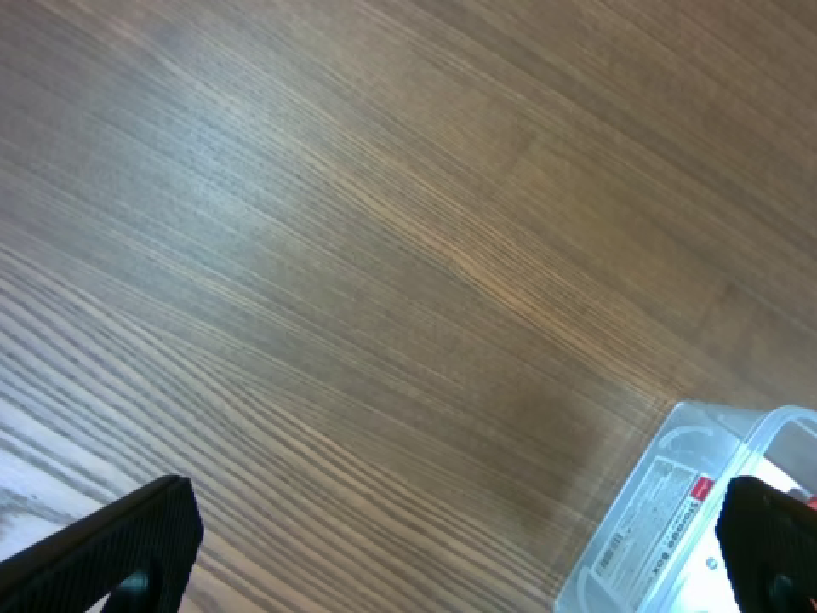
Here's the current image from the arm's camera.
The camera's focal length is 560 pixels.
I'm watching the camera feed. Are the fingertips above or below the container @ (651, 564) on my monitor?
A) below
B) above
B) above

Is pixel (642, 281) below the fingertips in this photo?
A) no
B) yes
A) no

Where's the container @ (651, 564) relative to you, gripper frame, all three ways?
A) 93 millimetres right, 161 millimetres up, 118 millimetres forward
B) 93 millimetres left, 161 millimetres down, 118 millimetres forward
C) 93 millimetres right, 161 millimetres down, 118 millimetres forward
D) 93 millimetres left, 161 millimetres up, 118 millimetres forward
C) 93 millimetres right, 161 millimetres down, 118 millimetres forward

